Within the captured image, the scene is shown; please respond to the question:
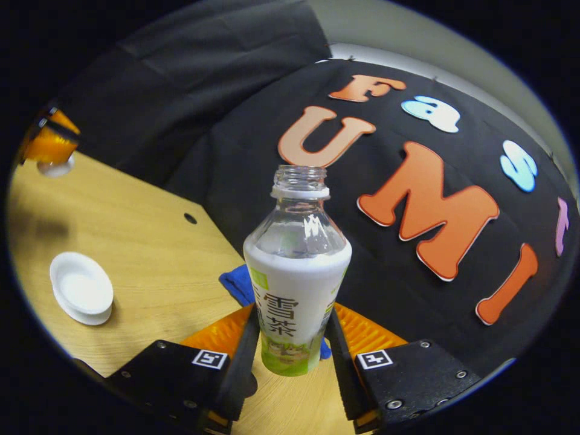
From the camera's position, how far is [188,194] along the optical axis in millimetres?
674

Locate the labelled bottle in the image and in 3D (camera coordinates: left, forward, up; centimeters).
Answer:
(296,284), at (-0.2, 7.2, -2.9)

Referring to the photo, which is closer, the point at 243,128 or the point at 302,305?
the point at 302,305

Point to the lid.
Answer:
(54, 168)

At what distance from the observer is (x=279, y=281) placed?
73 mm

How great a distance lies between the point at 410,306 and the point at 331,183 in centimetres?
36.2

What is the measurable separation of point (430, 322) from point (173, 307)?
472 mm

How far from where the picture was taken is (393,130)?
439 millimetres

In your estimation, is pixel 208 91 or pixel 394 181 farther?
pixel 208 91

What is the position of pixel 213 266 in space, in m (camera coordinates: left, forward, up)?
(0.181, 0.421, -0.129)

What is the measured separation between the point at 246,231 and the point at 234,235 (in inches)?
1.85

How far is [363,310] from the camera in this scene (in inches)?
13.33

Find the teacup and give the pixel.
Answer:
[81, 287]

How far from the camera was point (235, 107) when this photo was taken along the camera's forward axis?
0.730 m

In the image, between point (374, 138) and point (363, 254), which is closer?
point (363, 254)

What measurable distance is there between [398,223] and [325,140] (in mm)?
331

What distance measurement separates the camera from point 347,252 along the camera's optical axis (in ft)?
0.265

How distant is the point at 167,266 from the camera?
297mm

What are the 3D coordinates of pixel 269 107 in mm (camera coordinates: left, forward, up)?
(82, 664, 501)

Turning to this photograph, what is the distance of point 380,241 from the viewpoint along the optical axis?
14.28 inches
